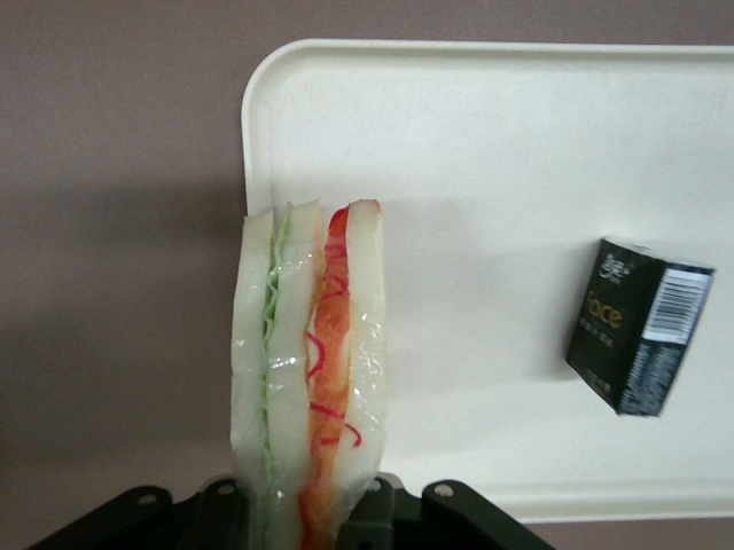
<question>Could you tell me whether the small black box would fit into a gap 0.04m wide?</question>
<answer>No.</answer>
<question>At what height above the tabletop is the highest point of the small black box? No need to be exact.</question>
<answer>Roughly 0.06m.</answer>
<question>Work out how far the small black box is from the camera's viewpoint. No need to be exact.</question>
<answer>Roughly 0.19m.</answer>
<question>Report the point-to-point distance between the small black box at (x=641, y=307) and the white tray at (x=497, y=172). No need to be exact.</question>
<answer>Roughly 0.09m.</answer>
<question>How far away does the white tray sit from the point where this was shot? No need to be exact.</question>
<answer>Roughly 0.22m.</answer>
